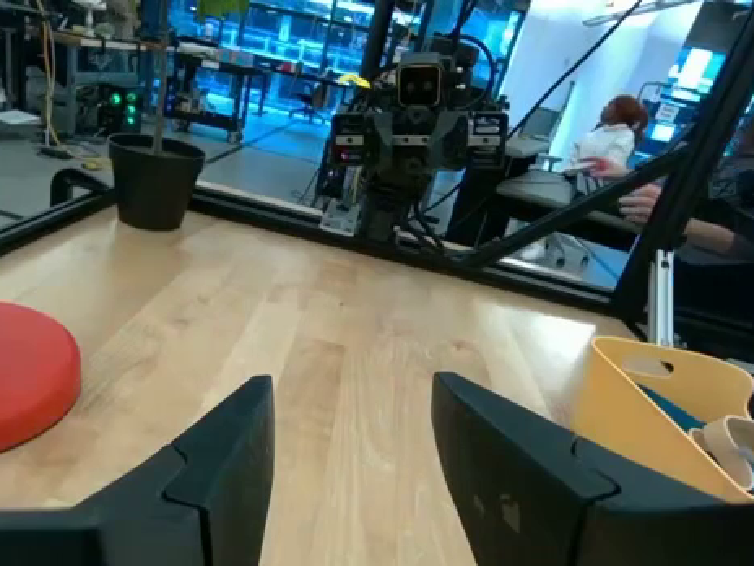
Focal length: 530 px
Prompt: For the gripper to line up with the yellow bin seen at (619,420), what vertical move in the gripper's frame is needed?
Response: down by 153 millimetres

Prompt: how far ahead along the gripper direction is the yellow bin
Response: 224 millimetres

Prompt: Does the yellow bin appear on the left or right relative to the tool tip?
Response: right

